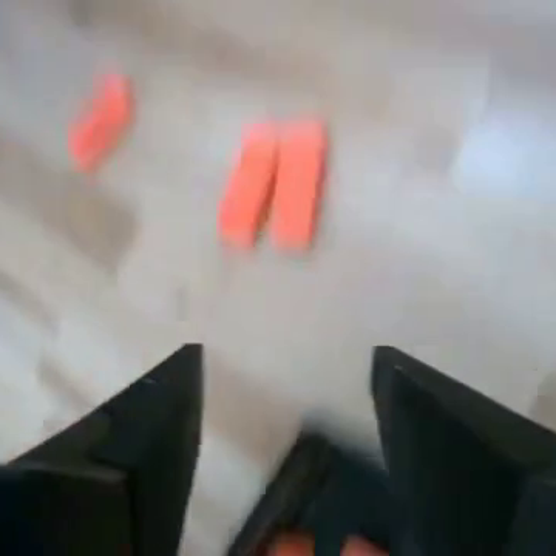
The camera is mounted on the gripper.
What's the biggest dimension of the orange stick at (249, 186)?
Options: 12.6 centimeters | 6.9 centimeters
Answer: 6.9 centimeters
